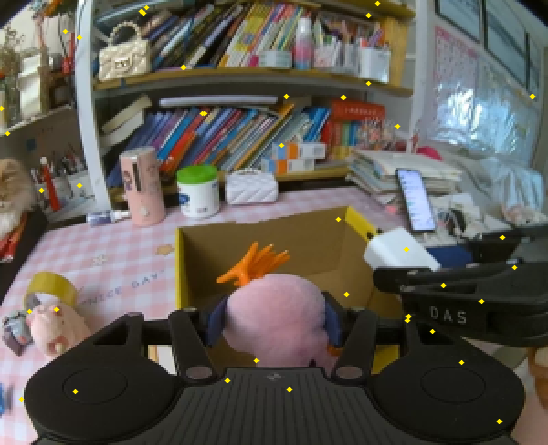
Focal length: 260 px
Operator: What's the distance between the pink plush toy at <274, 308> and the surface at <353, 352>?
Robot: 2.0 inches
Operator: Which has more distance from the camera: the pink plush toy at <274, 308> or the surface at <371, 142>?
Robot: the surface at <371, 142>
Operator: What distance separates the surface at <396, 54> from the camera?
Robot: 24.0 inches
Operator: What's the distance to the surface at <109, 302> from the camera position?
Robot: 13.2 inches
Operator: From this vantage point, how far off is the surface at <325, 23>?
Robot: 20.5 inches
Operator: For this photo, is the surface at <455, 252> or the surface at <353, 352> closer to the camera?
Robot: the surface at <353, 352>
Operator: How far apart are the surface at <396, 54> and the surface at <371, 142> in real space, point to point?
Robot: 12.9 inches
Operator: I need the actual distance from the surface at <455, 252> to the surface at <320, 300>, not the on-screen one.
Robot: 4.7 inches
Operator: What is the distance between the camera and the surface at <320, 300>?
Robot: 4.9 inches
